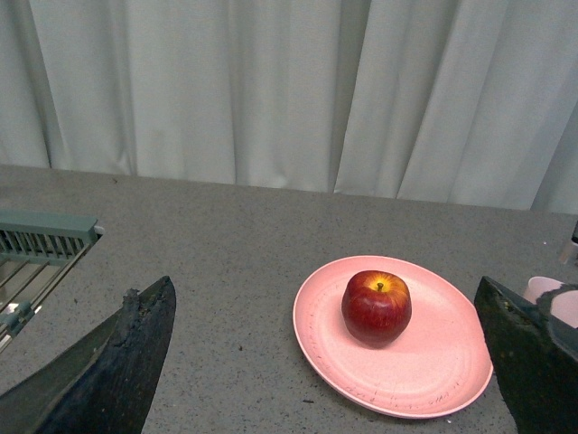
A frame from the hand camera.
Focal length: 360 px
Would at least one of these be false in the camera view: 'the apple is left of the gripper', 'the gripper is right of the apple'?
yes
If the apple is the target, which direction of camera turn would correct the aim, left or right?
right
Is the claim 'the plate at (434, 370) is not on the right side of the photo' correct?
no
